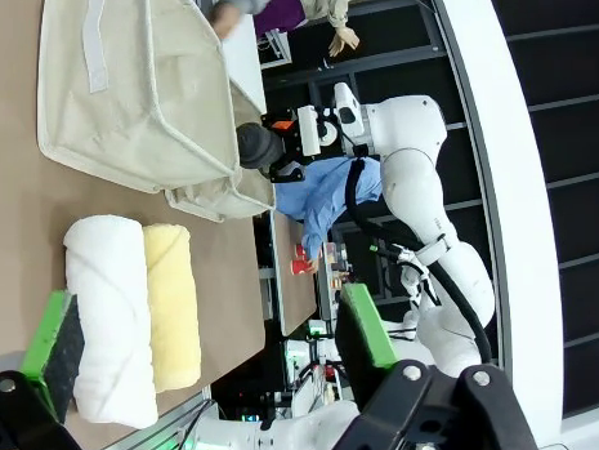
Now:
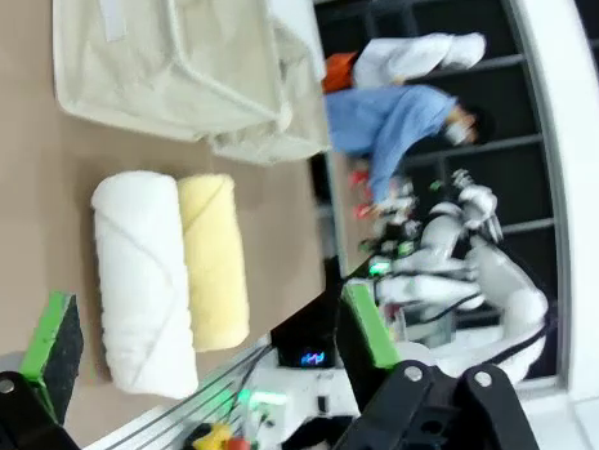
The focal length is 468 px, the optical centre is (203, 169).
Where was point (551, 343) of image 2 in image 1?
hidden
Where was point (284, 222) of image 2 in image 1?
[230, 276]
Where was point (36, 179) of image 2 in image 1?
[17, 215]
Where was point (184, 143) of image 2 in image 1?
[145, 195]
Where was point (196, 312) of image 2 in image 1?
[155, 351]
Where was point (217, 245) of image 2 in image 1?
[175, 290]
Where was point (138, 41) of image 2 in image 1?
[119, 95]
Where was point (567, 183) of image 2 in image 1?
[506, 245]
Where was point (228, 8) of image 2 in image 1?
[191, 70]
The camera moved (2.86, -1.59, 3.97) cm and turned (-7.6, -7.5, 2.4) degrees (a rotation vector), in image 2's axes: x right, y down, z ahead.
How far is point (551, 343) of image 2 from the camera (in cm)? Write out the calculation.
Match in image 1: hidden, so can't triangulate
Estimated depth ≈ 290.2 cm
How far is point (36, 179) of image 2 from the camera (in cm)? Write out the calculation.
Match in image 1: (17, 215)
Lens distortion: too large to triangulate
Estimated depth ≈ 39.0 cm
